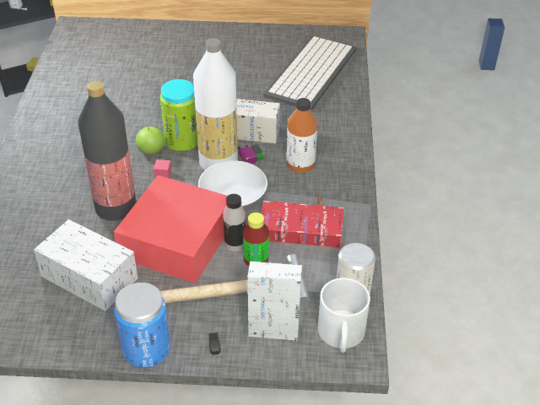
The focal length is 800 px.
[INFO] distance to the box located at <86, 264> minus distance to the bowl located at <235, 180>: -28 cm
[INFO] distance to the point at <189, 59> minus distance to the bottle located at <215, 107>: 45 cm
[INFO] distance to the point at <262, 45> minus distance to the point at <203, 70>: 54 cm
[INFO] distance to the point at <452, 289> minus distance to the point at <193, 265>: 91 cm
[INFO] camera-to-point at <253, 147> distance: 184 cm
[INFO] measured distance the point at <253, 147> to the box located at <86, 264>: 52 cm
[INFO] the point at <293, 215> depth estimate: 164 cm
